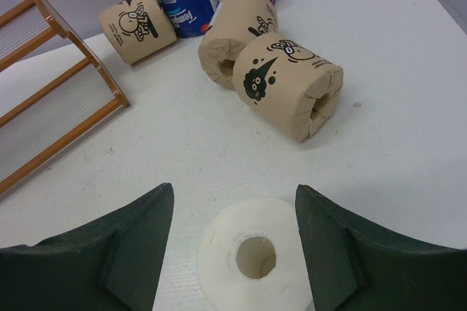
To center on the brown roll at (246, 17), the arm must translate right.
